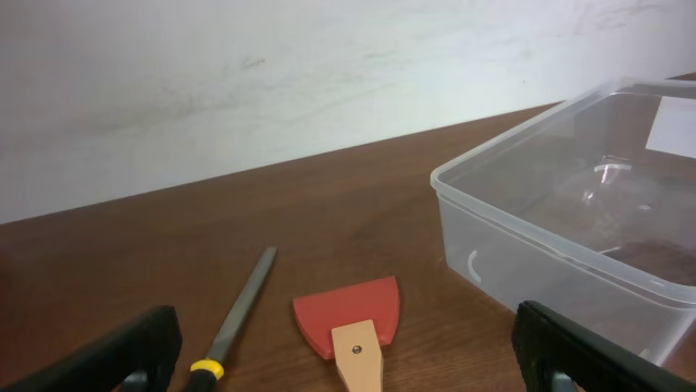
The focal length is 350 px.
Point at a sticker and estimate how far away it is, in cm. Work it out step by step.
Pixel: (672, 132)
Opposite edges: (670, 153), (676, 99)
Apparent span = sqrt((676 - 670)^2 + (153 - 99)^2) = 54 px
Physical span ≈ 6.0 cm
Depth = focal length * physical span / apparent span = 350 * 6.0 / 54 = 38.9 cm
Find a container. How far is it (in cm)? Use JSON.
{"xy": [567, 197], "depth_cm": 39.7}
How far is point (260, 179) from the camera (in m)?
0.582
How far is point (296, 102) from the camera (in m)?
0.582
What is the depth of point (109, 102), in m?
0.542
